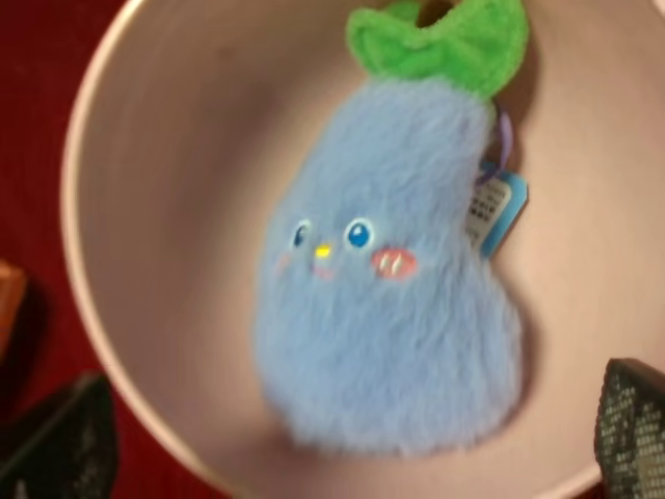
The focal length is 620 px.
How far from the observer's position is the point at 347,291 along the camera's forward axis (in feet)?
0.574

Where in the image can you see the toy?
(390, 282)

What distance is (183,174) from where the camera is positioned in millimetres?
187

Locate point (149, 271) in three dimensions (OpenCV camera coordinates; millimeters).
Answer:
(-52, 5, 179)

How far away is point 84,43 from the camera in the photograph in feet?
0.746

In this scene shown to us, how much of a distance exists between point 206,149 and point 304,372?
0.074 m

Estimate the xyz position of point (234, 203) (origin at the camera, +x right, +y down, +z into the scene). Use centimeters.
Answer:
(-3.1, -1.6, 20.1)

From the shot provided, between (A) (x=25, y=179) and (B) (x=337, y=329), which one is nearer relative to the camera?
(B) (x=337, y=329)

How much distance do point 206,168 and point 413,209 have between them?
66 mm

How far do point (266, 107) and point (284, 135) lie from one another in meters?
0.011

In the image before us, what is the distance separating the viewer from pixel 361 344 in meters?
0.174

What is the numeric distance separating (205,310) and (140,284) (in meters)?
0.024

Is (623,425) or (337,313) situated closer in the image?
(623,425)

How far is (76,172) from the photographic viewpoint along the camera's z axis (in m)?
0.157

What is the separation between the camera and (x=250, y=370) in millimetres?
193

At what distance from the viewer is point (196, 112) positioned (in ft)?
0.605

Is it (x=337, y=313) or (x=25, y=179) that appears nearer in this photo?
(x=337, y=313)

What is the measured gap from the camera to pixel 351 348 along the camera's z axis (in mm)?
175
